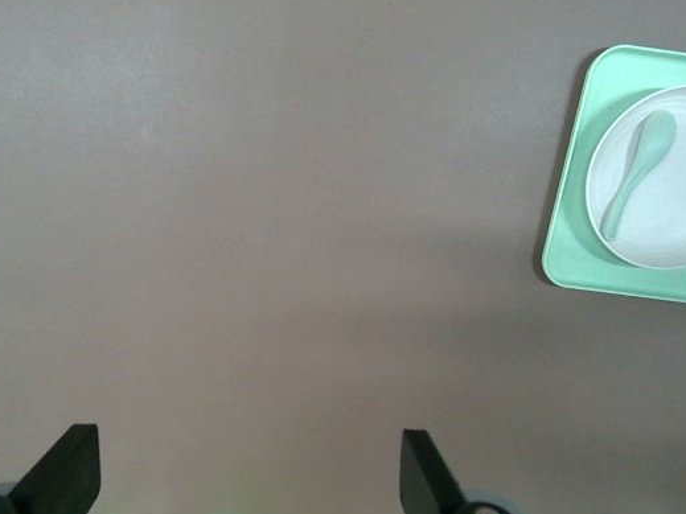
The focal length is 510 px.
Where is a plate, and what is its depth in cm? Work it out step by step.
Location: (658, 235)
Endpoints: (643, 98), (643, 267)
Size in the image = 267 − 98 = 169 px
Real size ≈ 18.5 cm
Distance from the camera = focal length × real size ÷ size in the image = 510 × 18.5 ÷ 169 = 55.8 cm
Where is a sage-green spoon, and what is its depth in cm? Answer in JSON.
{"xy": [656, 140], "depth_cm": 54.7}
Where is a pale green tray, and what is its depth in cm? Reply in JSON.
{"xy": [627, 73], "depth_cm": 54.5}
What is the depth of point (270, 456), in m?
0.646
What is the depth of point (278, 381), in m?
0.625
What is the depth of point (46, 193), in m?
0.579
